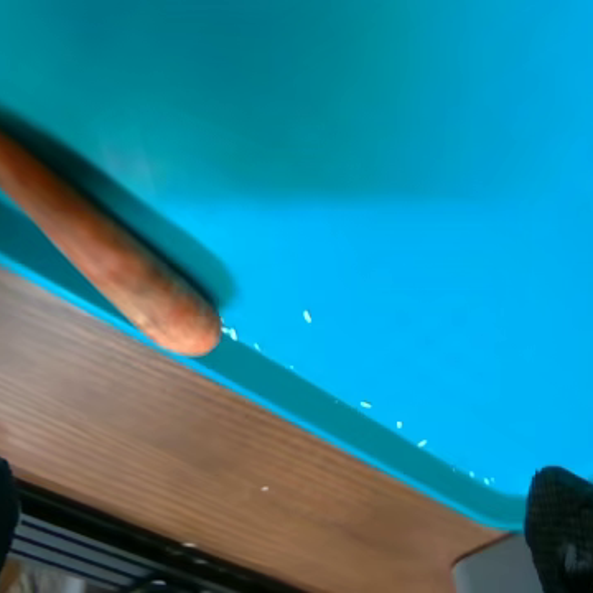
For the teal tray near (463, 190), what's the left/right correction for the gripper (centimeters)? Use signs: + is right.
7.0
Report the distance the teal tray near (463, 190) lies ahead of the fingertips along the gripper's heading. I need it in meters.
0.121
